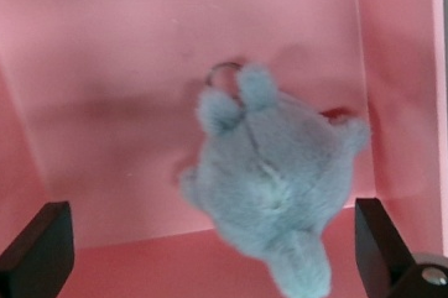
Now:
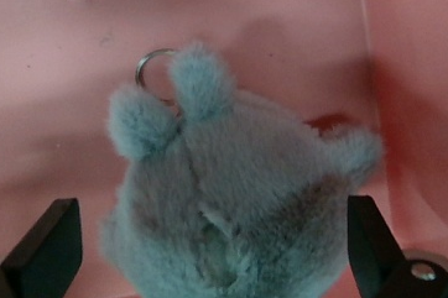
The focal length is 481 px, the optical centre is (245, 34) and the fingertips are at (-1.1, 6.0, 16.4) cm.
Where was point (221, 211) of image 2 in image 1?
[272, 165]
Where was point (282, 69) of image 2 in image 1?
[305, 77]
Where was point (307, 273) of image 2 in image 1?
[322, 204]
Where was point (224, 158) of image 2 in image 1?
[273, 134]
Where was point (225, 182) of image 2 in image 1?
[274, 148]
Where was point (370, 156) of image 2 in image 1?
[361, 136]
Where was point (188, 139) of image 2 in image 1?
[249, 122]
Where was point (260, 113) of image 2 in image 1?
[293, 107]
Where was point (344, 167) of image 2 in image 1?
[345, 142]
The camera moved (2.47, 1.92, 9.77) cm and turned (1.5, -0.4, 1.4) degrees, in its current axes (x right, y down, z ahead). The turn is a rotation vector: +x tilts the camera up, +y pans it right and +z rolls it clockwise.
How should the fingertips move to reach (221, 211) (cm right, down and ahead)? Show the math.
In image 1: (272, 165)
Lens distortion: small
Without the rotation = (272, 165) rotated by (-1.5, 0.4, -1.4) degrees = (279, 178)
Shift in x = 279 - 221 = 58 px
Pixels from centre = 279 - 245 = 34 px
Depth = (focal length * move right - pixels from centre * move ahead) / shift = (481 * 2.47 - 34 * 9.77) / 58 = (1188.07 - 332.18) / 58 = 855.89 / 58 = 14.8 cm
Right of the camera = (x - centre x) * depth / focal length = (221 - 245) * 14.8 / 481 = -0.7 cm
Down from the camera = (y - centre y) * depth / focal length = (211 - 34) * 14.8 / 481 = 5.4 cm
Offset = (right, down, depth) - fingertips = (-0.7, 5.4, 14.8) - (-1.1, 6.0, 16.4) = (0.4, -0.6, -1.6) cm
Between the fingers? yes
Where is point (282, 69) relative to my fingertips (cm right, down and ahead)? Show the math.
In image 1: (305, 77)
Lens distortion: small
Without the rotation = (305, 77) rotated by (-1.5, 0.4, -1.4) degrees = (310, 88)
Shift in x = 310 - 282 = 28 px
Pixels from centre = 310 - 245 = 65 px
Depth = (focal length * move right - pixels from centre * move ahead) / shift = (481 * 2.47 - 65 * 9.77) / 28 = (1188.07 - 635.05) / 28 = 553.02 / 28 = 19.8 cm
Right of the camera = (x - centre x) * depth / focal length = (282 - 245) * 19.8 / 481 = 1.5 cm
Down from the camera = (y - centre y) * depth / focal length = (69 - 34) * 19.8 / 481 = 1.4 cm
Offset = (right, down, depth) - fingertips = (1.5, 1.4, 19.8) - (-1.1, 6.0, 16.4) = (2.6, -4.6, 3.4) cm
Between the fingers? no
